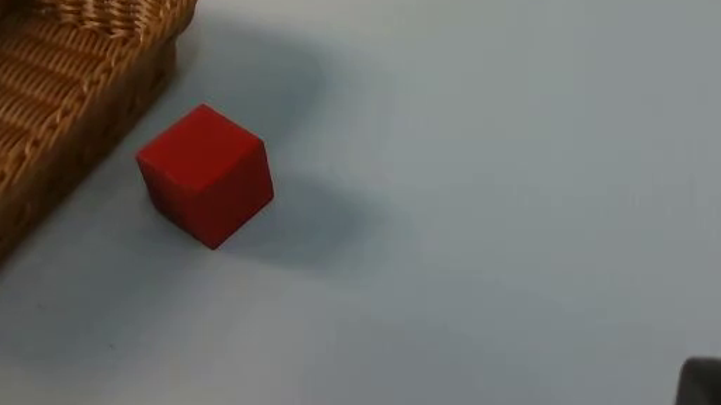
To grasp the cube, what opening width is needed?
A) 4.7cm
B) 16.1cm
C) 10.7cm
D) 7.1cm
D
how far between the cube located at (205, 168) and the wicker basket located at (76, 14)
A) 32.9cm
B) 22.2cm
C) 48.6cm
B
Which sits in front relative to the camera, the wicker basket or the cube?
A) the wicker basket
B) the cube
B
